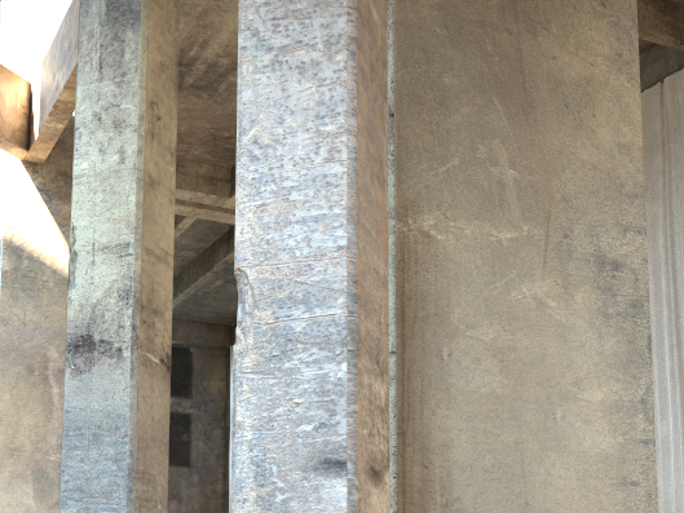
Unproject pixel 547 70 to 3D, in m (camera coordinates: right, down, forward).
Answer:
(0.75, -0.66, 4.35)

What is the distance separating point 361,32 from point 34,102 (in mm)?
7886

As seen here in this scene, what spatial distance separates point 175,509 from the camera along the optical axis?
27.4 m

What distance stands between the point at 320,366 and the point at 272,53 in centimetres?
85

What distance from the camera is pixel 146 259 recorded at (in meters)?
4.62

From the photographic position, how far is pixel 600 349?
4.09 m

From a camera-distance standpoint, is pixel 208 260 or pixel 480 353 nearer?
pixel 480 353

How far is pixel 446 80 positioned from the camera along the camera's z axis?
411 cm

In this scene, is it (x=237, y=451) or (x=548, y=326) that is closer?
(x=237, y=451)

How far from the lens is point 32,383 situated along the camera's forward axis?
393 inches

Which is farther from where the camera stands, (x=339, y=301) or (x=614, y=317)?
(x=614, y=317)

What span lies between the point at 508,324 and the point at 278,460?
1452 mm

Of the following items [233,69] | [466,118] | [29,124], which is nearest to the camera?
[466,118]

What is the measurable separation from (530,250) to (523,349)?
14.5 inches

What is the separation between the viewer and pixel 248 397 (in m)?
2.78

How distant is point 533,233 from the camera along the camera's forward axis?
162 inches

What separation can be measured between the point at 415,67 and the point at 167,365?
5.17 ft

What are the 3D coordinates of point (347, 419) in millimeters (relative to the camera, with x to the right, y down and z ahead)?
(13, 385, 2688)

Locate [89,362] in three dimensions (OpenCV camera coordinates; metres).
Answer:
(-1.00, 0.42, 4.48)

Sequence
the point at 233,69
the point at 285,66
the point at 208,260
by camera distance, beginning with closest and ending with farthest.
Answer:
1. the point at 285,66
2. the point at 233,69
3. the point at 208,260

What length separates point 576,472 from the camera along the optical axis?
12.8 ft

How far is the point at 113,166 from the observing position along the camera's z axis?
4.73m

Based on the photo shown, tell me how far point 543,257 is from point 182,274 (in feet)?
70.1
